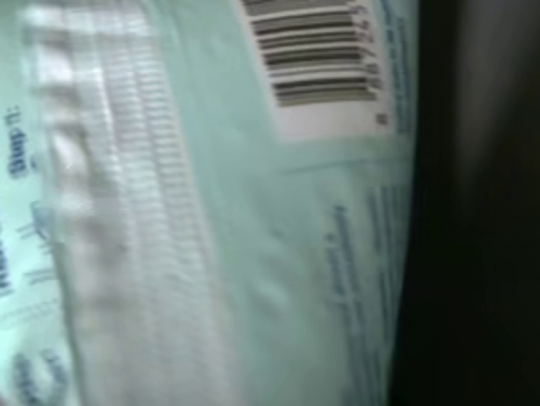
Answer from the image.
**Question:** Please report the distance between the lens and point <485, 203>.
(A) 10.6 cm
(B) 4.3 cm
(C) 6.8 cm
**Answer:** (A)

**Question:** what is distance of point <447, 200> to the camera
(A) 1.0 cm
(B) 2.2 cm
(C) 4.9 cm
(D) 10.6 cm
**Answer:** (D)

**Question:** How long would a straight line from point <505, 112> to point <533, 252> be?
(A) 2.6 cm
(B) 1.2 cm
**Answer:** (A)

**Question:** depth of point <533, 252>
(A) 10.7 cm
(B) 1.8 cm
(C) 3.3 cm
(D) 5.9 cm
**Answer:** (A)

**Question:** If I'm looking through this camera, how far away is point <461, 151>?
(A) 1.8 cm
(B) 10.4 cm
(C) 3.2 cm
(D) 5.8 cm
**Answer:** (B)

